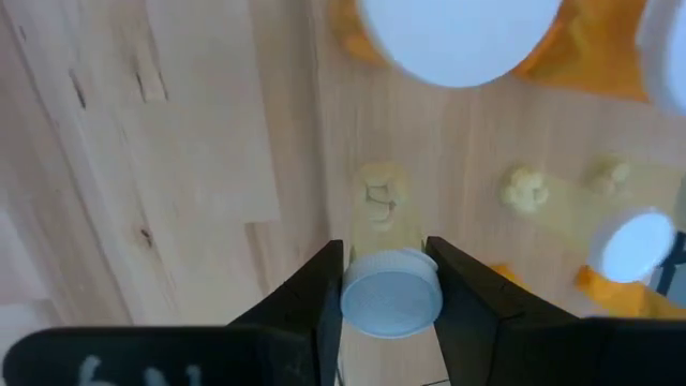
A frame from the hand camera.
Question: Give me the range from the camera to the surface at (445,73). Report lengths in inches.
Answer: I'd say 2.9 in.

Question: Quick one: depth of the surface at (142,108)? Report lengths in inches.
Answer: 6.5 in, roughly.

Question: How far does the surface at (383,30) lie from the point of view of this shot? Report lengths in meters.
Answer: Close to 0.068 m.

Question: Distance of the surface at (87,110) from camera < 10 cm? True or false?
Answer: false

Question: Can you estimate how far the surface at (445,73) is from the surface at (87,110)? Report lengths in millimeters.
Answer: They're about 167 mm apart.

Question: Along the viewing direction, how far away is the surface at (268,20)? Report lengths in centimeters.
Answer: I'd say 16.1 cm.

